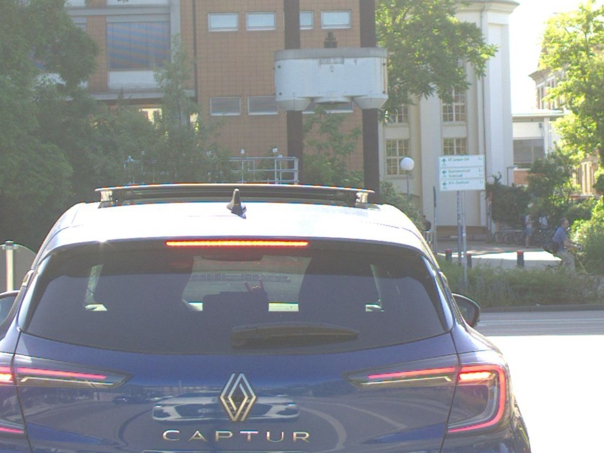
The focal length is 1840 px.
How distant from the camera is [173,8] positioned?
261ft

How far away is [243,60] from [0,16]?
2602cm

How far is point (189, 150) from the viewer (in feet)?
135

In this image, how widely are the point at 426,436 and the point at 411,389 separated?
5.4 inches

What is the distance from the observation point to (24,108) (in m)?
52.7

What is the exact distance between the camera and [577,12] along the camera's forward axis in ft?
256

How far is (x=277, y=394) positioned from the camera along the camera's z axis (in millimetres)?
4861

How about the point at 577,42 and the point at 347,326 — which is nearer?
the point at 347,326

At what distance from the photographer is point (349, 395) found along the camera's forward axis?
4.92 m

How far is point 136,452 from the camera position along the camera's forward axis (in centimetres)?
487

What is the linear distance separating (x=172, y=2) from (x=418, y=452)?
7572cm

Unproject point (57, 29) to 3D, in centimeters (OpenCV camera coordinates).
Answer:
(-727, -581, 5472)

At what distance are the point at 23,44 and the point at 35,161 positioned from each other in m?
3.43

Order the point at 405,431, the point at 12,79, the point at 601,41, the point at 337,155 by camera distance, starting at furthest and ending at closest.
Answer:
1. the point at 601,41
2. the point at 337,155
3. the point at 12,79
4. the point at 405,431

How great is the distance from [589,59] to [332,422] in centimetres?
7532

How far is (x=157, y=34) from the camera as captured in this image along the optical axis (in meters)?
79.6

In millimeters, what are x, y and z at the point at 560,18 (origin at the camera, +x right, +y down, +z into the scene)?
(10983, -8810, 78383)

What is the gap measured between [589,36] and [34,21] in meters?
32.0

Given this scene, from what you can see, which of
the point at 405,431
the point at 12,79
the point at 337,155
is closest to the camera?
the point at 405,431

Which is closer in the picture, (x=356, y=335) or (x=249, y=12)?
(x=356, y=335)

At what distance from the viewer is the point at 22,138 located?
52.6 metres

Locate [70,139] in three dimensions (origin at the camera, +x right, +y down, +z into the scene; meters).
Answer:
(-7.74, -2.89, 61.43)

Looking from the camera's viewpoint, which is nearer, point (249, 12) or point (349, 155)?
point (349, 155)
